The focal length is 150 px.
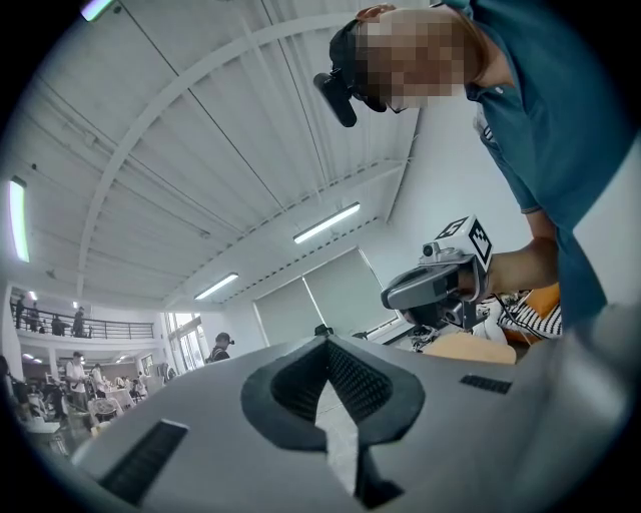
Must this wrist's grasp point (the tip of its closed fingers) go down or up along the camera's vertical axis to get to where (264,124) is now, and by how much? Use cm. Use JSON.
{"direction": "up", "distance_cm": 121.1}

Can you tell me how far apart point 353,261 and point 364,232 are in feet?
2.567

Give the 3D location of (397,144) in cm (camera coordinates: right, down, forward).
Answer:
(108.6, -163.1, 174.7)

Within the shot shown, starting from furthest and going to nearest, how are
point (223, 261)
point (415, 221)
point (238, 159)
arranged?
point (415, 221) > point (223, 261) > point (238, 159)

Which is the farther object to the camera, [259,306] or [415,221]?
[259,306]

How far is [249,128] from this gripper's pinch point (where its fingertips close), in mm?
1584

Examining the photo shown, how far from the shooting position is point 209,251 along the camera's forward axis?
206.3cm

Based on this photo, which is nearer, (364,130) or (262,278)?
(364,130)

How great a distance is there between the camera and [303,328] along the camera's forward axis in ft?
12.115

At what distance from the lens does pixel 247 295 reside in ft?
13.223

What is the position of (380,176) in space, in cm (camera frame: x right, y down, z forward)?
(87.4, -121.2, 202.2)

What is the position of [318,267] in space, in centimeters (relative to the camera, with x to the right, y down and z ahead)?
(-6.7, 24.0, 387.8)

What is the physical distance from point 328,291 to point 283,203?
2478 mm

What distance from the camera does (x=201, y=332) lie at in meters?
4.052

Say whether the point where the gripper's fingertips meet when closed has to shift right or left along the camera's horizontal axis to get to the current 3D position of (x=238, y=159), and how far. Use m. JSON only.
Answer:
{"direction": "left", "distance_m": 0.798}

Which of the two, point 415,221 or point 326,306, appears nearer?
point 415,221

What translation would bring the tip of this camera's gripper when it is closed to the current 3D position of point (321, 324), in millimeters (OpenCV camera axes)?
(-24, 1629, 3532)

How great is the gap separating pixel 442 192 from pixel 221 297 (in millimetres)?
5383

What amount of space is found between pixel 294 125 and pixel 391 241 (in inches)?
130.32

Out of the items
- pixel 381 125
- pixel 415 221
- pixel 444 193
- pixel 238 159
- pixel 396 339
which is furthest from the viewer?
pixel 396 339

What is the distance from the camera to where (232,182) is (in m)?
1.369

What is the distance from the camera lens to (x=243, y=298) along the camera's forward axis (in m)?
4.035

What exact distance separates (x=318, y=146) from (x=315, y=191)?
2.192 feet

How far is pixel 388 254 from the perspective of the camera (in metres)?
3.591

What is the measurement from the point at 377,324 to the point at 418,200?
2.844 m

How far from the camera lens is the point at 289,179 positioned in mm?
1687

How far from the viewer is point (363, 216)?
10.974 ft
